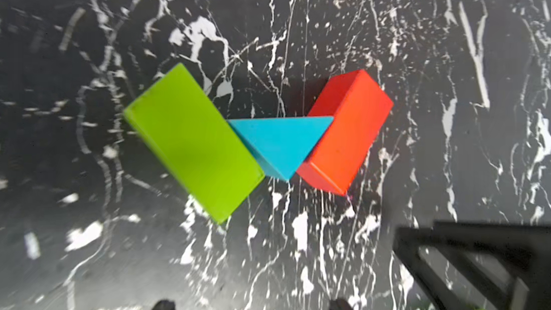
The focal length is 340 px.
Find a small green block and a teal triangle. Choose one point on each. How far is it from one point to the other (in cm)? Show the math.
Small green block: at (175, 118), depth ≈ 13.6 cm
Teal triangle: at (279, 139), depth ≈ 15.4 cm
Offset across the image ≈ 4.4 cm
Depth offset = 15.4 - 13.6 = 1.8 cm
Straight-line distance = √(offset across the image² + depth offset²) = √(4.4² + 1.8²) = 4.8 cm
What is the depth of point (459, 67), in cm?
24.9
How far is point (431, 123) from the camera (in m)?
0.236
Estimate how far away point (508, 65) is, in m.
0.272
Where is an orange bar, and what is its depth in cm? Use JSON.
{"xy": [353, 98], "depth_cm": 17.2}
